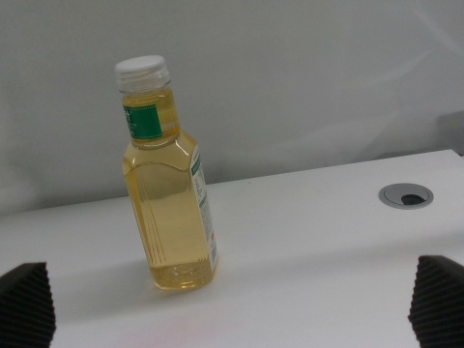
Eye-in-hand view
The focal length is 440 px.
The approach depth from the fingertips to the yellow-liquid bottle at <161, 164> is about 8.4 inches.
With the gripper as reference, the yellow-liquid bottle at <161, 164> sits to the left.
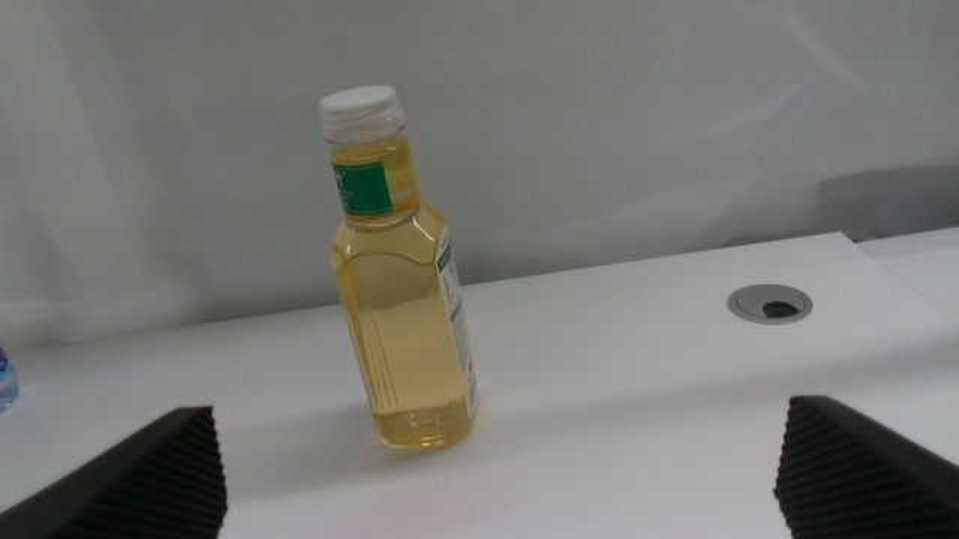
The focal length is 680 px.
The approach depth from the fingertips to the bottle at <391, 255> is about 8.4 inches.
With the gripper as reference, the bottle at <391, 255> sits to the left.
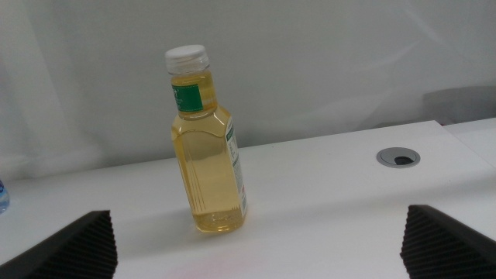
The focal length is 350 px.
The approach depth from the fingertips to the bottle at <204, 138> is about 8.4 inches.
With the gripper as reference, the bottle at <204, 138> sits to the left.
